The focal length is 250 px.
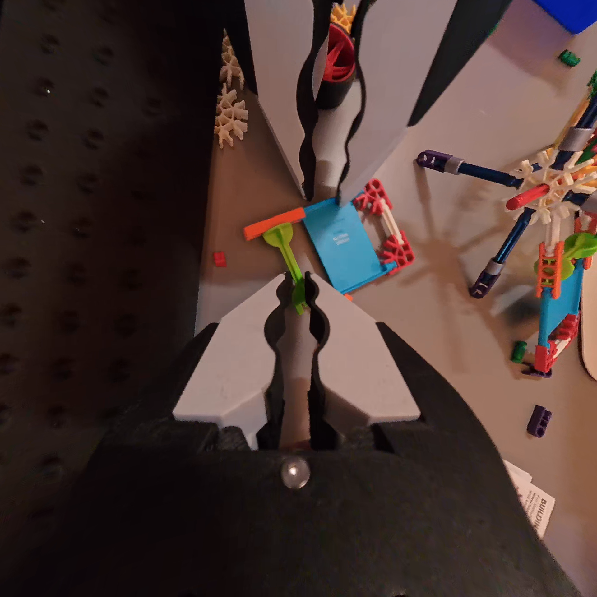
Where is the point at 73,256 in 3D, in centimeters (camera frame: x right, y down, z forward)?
(-10.5, -2.0, 11.7)

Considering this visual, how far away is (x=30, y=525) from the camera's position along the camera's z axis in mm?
109

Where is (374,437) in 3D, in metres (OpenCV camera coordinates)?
(0.018, 0.034, 0.060)

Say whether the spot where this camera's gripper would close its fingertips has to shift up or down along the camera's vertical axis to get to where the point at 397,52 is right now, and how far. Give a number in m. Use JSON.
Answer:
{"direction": "up", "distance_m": 0.067}

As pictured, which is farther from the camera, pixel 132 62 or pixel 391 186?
pixel 391 186

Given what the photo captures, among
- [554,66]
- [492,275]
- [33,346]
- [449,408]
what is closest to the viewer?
[449,408]

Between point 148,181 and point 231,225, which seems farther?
point 231,225

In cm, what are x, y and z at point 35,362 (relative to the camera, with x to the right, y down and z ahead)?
(-11.8, 2.9, 11.2)

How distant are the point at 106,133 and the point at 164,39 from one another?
6.0cm

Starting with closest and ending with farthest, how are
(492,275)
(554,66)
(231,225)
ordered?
(231,225), (492,275), (554,66)

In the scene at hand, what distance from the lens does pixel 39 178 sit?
0.12m

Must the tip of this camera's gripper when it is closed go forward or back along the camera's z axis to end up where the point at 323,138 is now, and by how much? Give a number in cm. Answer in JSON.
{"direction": "forward", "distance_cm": 1.9}

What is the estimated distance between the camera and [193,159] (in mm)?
136

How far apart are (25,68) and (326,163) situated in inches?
6.17

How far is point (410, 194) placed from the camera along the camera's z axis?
0.19 meters

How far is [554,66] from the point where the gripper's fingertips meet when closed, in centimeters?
30.9

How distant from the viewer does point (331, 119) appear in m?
0.17

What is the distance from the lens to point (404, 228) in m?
0.18

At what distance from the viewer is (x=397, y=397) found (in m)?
0.07

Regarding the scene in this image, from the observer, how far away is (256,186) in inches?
6.29

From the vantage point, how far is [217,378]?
0.07 m

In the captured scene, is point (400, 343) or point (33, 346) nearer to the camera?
point (400, 343)

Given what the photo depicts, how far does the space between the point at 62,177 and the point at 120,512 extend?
0.14 metres

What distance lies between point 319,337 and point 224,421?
0.177ft

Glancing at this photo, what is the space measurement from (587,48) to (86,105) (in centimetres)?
41.6

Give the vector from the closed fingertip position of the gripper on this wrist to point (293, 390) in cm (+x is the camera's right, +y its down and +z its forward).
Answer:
(-0.4, 7.3, 0.7)

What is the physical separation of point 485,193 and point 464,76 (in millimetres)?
96
